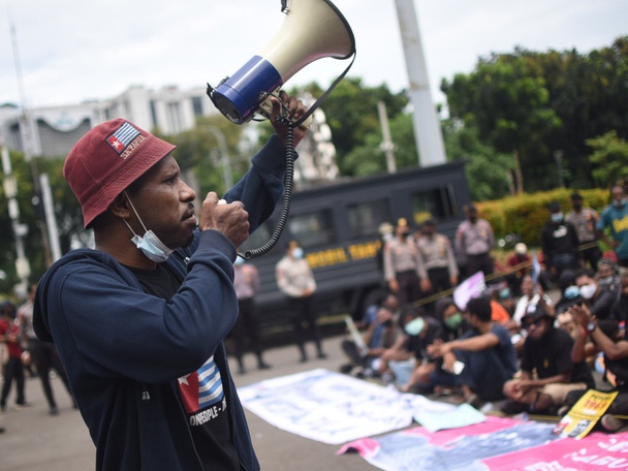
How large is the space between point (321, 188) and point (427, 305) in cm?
359

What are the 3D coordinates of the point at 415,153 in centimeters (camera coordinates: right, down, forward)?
(538, -435, 4115)

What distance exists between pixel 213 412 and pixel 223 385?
0.37 feet

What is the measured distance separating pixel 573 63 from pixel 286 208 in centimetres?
481

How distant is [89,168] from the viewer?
6.65ft

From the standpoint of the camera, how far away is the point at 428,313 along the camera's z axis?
12744 mm

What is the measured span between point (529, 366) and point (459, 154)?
78.0 feet

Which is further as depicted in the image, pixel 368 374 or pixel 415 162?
pixel 415 162

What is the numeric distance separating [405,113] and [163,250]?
4750 centimetres

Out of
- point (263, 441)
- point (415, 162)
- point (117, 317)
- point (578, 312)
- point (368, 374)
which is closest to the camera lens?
point (117, 317)

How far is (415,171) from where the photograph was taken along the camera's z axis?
15.4 meters

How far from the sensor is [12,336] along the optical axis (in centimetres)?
1178

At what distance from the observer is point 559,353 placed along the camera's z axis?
6.94 m

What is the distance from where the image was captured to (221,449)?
202 cm

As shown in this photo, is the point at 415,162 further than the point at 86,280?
Yes

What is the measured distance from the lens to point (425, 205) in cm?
1553

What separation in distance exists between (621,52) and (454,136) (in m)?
25.1

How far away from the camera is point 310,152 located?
64.3ft

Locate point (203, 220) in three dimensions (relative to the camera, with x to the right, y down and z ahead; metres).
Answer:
(-0.29, -0.04, 2.02)

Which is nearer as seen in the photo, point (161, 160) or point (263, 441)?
point (161, 160)

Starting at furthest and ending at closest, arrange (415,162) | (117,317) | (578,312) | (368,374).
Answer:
(415,162) → (368,374) → (578,312) → (117,317)

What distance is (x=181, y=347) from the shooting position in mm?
1762

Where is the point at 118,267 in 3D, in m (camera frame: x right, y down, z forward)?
(-0.52, 0.08, 2.01)
